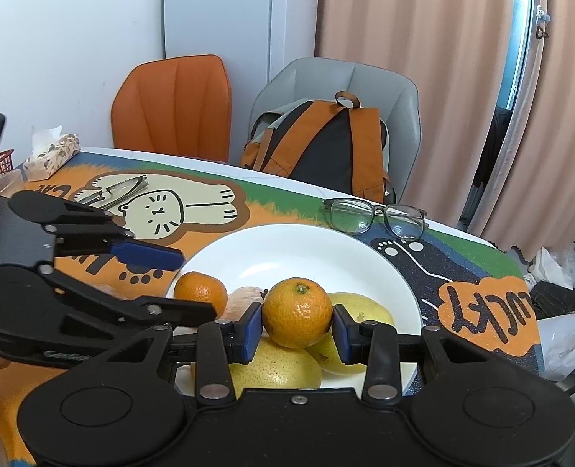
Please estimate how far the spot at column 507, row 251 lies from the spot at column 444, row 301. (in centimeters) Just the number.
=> 158.8
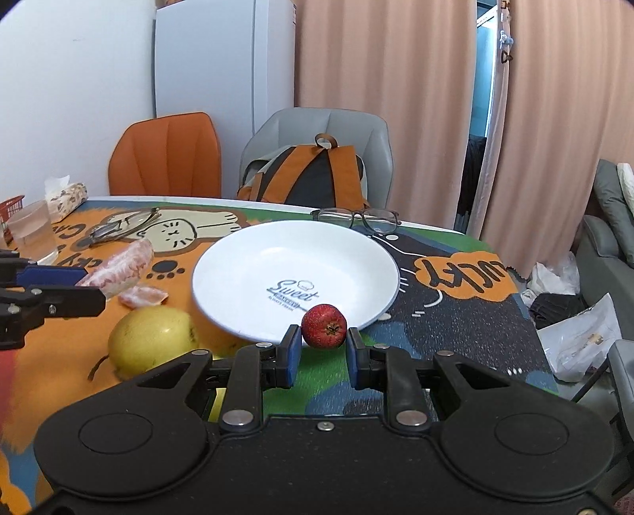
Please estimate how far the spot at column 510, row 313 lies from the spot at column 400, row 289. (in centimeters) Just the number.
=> 13.8
